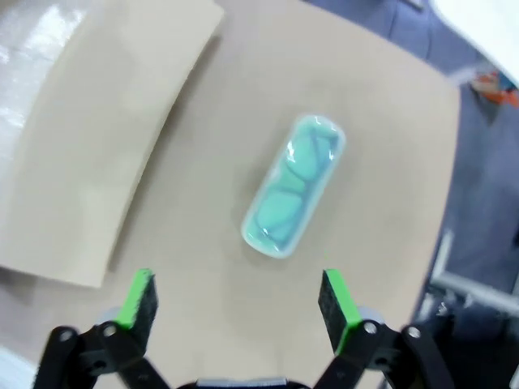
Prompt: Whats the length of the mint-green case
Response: approximately 16.5 cm

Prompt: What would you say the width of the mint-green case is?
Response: approximately 6.0 cm

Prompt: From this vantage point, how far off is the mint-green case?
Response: approximately 30.7 cm

